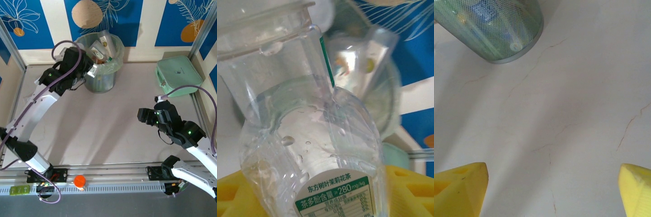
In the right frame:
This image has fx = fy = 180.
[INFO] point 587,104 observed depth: 13.8in.
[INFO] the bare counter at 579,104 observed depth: 14.1in.
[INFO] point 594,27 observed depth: 16.3in.
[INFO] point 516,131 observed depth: 15.2in.
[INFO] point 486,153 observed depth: 15.6in.
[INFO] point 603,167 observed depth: 11.8in.
